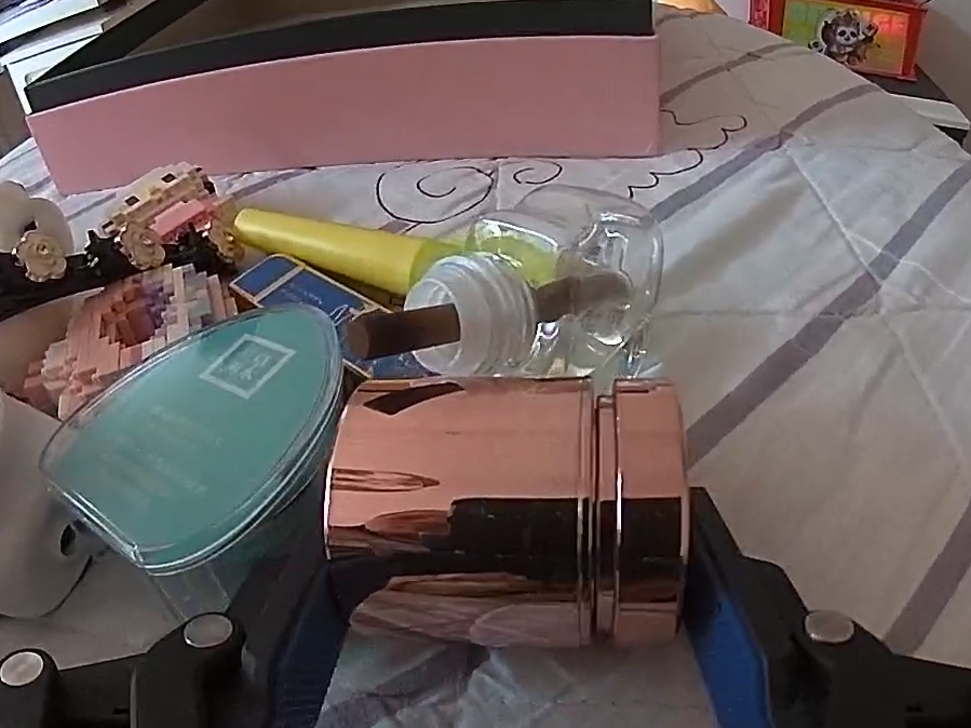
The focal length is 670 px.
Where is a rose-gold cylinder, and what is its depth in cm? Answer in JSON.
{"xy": [522, 510], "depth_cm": 9.0}
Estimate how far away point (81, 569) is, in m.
0.120
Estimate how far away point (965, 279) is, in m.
0.168
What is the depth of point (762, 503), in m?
0.124
